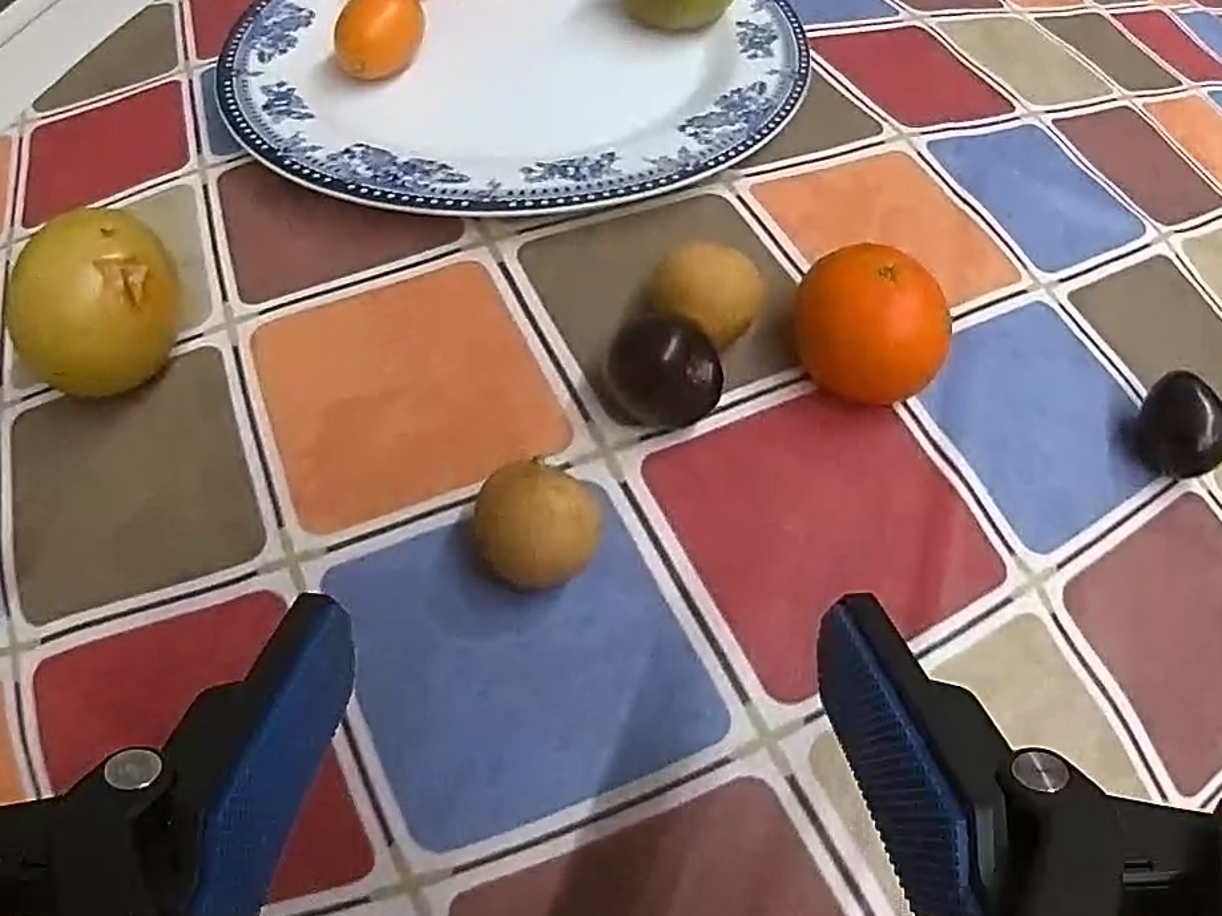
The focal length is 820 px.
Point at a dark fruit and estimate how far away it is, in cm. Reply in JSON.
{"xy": [665, 364], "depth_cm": 17.8}
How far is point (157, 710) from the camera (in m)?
0.15
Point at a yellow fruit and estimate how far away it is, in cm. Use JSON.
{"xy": [89, 293], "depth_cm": 16.4}
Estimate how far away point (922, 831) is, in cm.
7.4
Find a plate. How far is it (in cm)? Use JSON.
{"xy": [532, 101], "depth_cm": 26.5}
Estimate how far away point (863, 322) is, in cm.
18.0
